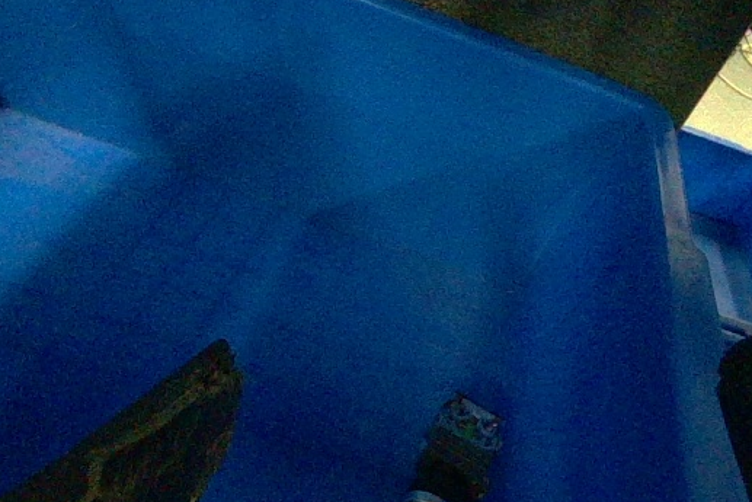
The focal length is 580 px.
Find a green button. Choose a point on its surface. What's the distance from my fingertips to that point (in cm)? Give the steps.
Where the fingertips would meet: pixel (479, 357), depth ≈ 10.1 cm
Green button: pixel (445, 488), depth ≈ 27.2 cm
Forward = object depth - fingertip depth = 27.2 - 10.1 = 17.1 cm
Right of the fingertips ≈ -0.1 cm
Down from the fingertips ≈ 10.1 cm
Total distance = √(forward² + right² + down²) = √(17.1² + (-0.1)² + 10.1²) = 19.9 cm
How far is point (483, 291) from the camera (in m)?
0.387
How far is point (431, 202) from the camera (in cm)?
37.1
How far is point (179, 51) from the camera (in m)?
0.336
